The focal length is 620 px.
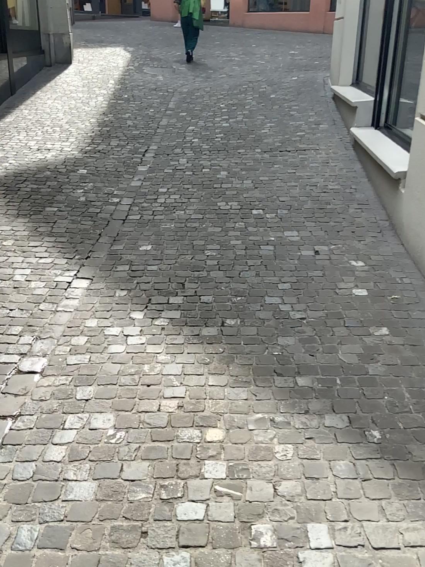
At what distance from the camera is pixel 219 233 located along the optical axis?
4.66m

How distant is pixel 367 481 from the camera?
85.9 inches

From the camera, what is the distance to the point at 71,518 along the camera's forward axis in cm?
202

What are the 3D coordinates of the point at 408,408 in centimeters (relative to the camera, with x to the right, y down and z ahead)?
(83, 53, 260)

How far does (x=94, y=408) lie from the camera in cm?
261

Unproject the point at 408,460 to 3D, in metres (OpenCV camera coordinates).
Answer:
(0.73, 0.66, 2.29)

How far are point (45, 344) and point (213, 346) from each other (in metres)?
0.86

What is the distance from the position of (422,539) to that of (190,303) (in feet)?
6.45

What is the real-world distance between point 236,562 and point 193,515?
24 centimetres

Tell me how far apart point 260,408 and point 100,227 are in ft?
8.52

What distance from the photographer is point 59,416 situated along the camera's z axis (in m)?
2.55

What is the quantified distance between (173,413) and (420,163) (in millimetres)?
2416

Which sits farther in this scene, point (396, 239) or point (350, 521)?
point (396, 239)

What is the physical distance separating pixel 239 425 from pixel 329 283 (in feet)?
5.21

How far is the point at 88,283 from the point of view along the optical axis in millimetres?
3858

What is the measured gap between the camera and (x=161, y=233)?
184 inches

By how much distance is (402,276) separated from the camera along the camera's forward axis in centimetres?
392

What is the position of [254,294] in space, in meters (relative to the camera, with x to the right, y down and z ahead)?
(0.25, 0.07, 3.69)

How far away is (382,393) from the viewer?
8.87 feet
